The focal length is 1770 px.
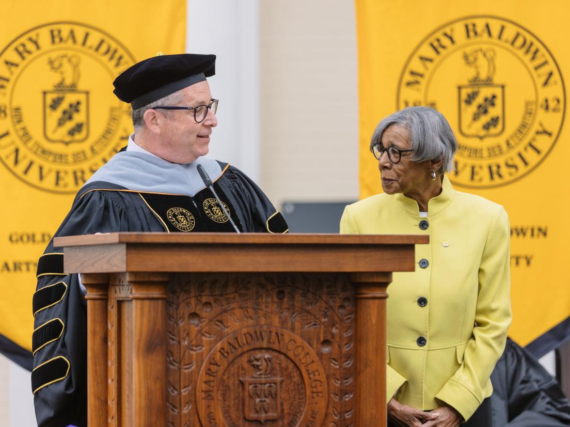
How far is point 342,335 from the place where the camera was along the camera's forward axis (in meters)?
4.05

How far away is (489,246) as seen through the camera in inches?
220

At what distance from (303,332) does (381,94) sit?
581 cm

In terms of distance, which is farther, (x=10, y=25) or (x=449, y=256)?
(x=10, y=25)

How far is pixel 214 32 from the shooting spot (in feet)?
32.9

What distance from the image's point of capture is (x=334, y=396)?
13.2ft

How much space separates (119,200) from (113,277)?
152cm

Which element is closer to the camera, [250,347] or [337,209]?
[250,347]

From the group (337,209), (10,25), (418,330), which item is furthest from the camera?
(337,209)

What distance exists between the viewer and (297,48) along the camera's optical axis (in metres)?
11.8

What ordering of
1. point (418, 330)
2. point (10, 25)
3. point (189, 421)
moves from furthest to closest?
point (10, 25)
point (418, 330)
point (189, 421)

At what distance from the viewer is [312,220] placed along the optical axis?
1155 cm

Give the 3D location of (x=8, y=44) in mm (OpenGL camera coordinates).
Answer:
(-1491, 913, -9553)

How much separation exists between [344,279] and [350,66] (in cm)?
785

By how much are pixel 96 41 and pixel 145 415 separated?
6.16 meters

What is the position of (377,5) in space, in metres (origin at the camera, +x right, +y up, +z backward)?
(0.51, 1.14, -9.69)

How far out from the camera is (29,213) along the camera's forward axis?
31.4ft

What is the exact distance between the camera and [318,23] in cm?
1184

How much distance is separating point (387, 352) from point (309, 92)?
629 cm

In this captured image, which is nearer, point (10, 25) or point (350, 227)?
point (350, 227)

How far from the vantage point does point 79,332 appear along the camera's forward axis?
206 inches

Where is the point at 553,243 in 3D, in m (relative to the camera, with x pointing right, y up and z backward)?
(1.46, -0.16, -9.68)

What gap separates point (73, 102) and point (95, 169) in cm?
38
